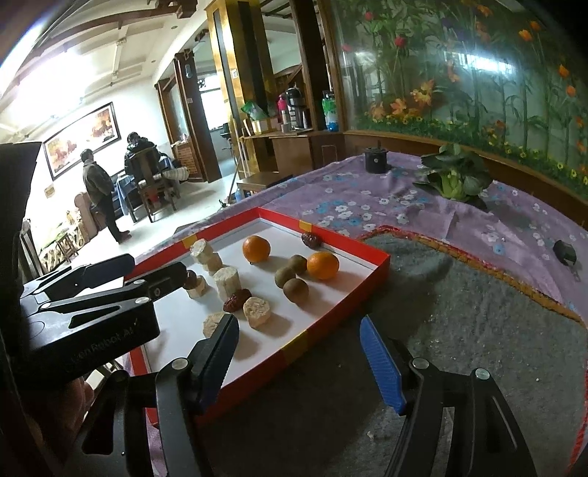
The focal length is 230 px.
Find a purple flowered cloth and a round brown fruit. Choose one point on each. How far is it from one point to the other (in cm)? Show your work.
Purple flowered cloth: at (478, 232), depth ≈ 27.5 cm
Round brown fruit: at (294, 288), depth ≈ 20.9 cm
Difference in the image plane ≈ 30.2 cm
Depth difference = 27.5 - 20.9 = 6.6 cm
Total distance = sqrt(difference in the image plane^2 + depth difference^2) = sqrt(30.2^2 + 6.6^2) = 30.9 cm
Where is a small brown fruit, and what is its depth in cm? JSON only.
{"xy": [297, 262], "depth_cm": 24.6}
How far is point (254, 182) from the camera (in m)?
1.509
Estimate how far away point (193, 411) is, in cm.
5.6
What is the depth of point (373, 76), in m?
1.030
